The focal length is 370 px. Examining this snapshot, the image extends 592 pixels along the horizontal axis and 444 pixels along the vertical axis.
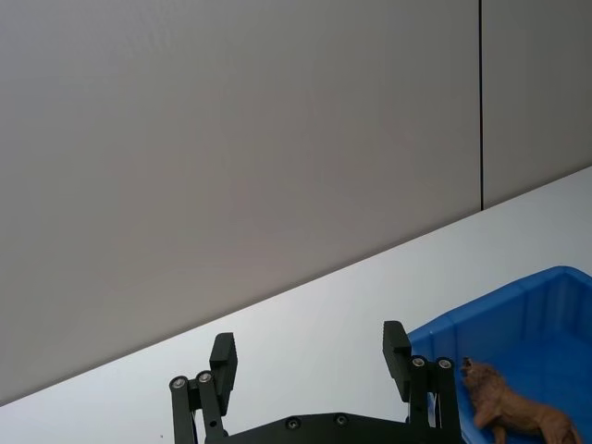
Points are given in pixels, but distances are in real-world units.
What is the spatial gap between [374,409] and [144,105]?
13.79 inches

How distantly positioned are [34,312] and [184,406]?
359 mm

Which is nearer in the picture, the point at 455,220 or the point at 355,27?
the point at 355,27

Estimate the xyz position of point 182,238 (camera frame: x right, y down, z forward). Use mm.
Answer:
(-129, 24, 408)

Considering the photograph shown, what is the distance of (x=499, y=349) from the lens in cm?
32.4

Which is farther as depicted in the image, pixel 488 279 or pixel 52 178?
pixel 488 279

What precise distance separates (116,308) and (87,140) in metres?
0.192

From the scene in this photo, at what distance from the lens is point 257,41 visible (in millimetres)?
355

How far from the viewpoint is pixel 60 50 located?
0.308 meters

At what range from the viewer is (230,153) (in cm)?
38.9

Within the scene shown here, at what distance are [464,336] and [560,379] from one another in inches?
3.48

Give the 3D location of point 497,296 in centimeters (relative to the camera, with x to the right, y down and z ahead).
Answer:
(16.7, 6.7, 30.2)

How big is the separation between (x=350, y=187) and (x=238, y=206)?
0.140 m

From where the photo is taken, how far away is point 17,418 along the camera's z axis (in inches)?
14.86

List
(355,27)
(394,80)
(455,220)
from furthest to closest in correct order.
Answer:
(455,220)
(394,80)
(355,27)

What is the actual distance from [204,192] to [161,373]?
0.659ft

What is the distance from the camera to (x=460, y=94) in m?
0.451

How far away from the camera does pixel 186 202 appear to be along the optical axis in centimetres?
39.4

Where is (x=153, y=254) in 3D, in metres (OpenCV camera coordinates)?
(-0.160, 0.043, 0.404)

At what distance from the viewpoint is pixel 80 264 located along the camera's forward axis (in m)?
0.382

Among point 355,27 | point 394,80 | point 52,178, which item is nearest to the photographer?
point 52,178

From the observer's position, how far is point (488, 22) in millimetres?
426
